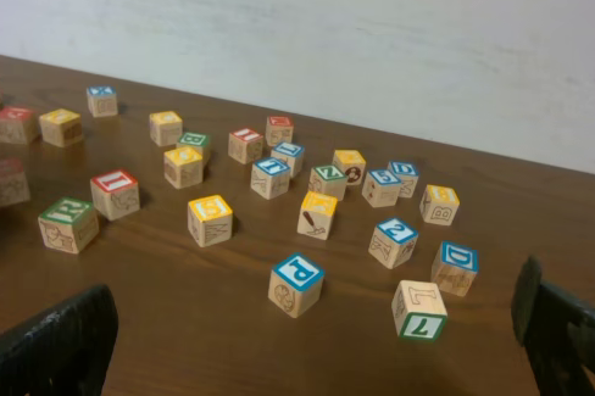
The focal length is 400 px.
- To pan the camera from the yellow block at (x=320, y=202) toward the cube at (x=67, y=219), which way should it not turn, right or left? Return JSON.
- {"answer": "right"}
- Printed on a clear overhead transparency and flipped over, which side of the cube at (x=67, y=219) would the yellow block at (x=320, y=202) show up on, right or left? Return JSON.
- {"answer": "left"}
